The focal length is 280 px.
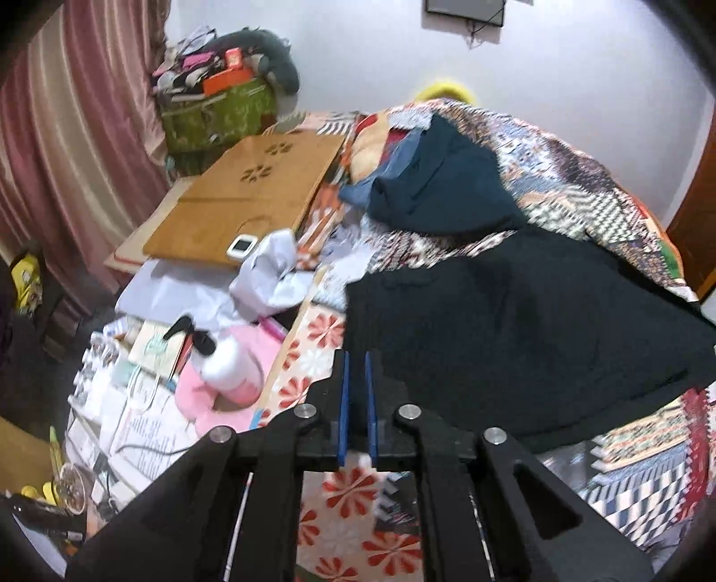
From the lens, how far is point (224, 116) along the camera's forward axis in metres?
1.05

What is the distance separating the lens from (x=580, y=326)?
0.602 feet

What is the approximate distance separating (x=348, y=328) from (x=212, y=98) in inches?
54.18

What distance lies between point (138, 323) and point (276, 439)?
569 mm

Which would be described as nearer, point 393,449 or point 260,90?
point 393,449

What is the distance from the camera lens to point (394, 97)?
126.8cm

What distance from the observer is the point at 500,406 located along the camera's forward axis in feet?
0.51

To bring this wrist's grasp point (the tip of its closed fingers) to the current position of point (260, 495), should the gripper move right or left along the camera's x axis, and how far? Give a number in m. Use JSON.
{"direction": "left", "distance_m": 0.022}

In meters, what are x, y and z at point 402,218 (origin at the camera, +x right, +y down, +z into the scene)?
(0.064, -0.107, 0.404)

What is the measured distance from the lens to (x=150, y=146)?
1027 mm

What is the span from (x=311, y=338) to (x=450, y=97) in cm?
152.0

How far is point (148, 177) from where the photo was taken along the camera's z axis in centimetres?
103.4

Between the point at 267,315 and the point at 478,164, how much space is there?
49.6 centimetres

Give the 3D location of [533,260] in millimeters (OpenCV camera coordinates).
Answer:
(184, -30, 248)

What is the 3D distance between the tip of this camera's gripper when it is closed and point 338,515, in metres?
0.12

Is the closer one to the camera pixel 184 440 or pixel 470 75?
pixel 184 440

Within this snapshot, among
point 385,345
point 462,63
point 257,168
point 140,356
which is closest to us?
point 385,345

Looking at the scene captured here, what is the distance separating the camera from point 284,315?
0.39 metres

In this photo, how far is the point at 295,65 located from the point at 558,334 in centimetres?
173.3

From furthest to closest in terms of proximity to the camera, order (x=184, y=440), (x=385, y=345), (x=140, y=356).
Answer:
1. (x=140, y=356)
2. (x=184, y=440)
3. (x=385, y=345)

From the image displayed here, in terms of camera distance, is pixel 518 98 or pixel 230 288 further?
pixel 518 98

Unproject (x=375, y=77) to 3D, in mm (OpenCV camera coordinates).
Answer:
(90, -1165, 1190)

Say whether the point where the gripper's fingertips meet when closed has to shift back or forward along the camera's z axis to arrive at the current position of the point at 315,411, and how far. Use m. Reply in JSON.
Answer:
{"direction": "back", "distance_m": 0.054}

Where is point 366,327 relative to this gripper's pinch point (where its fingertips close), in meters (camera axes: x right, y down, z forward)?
(0.007, 0.001, 0.130)

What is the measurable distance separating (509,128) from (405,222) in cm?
59.5

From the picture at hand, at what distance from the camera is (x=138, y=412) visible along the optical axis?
329 millimetres

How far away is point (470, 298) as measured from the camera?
244 mm
